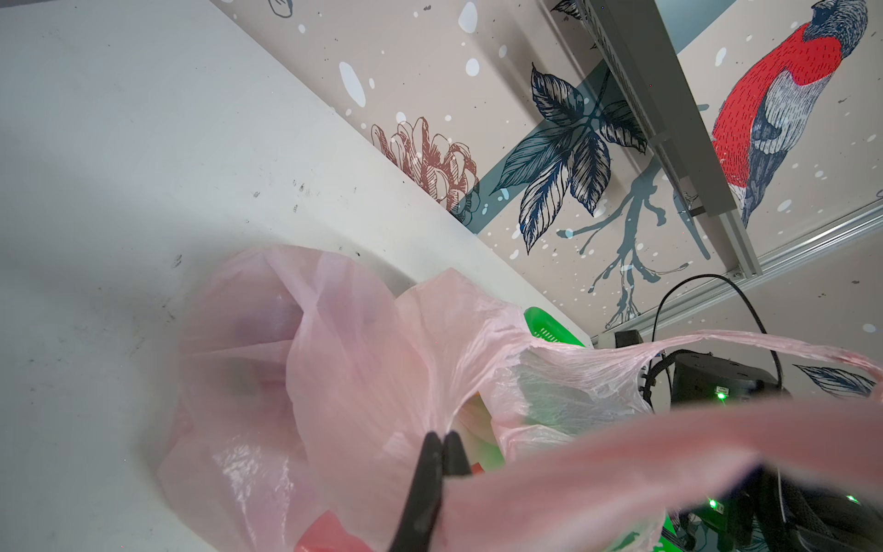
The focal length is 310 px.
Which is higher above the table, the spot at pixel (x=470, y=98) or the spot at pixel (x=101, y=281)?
spot at pixel (x=470, y=98)
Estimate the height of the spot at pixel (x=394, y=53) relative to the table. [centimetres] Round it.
13
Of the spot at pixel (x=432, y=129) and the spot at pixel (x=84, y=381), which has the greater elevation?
spot at pixel (x=432, y=129)
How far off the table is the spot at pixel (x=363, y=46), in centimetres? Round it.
10
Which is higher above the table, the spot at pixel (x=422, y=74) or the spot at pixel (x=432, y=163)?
spot at pixel (x=422, y=74)
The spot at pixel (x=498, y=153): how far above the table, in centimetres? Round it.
14
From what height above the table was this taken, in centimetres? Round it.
25
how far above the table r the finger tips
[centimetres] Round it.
18
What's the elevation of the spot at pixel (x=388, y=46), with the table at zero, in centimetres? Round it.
13
